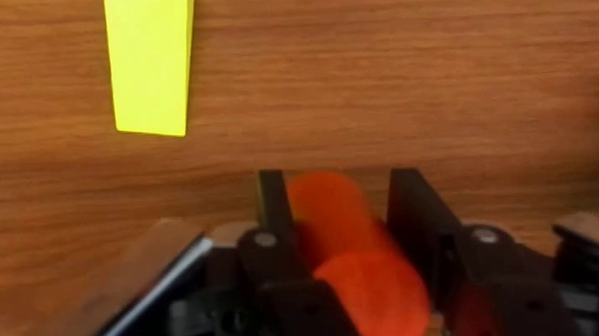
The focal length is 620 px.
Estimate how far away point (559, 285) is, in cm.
11.0
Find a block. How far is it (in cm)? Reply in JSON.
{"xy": [145, 7], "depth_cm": 22.3}
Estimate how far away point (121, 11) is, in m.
0.22
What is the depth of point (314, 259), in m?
0.13
